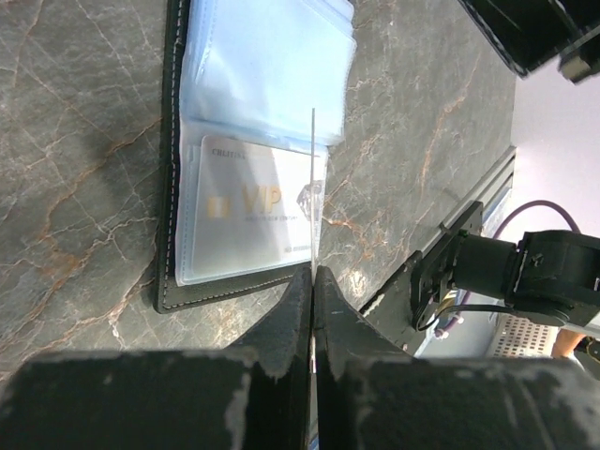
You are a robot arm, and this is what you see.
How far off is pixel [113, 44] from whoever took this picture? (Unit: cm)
13 cm.
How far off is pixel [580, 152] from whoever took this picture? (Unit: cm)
59 cm.
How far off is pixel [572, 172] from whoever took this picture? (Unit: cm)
61 cm.
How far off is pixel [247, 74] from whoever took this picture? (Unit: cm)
16 cm.
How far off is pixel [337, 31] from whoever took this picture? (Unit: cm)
20 cm.
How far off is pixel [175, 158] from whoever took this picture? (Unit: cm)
15 cm.
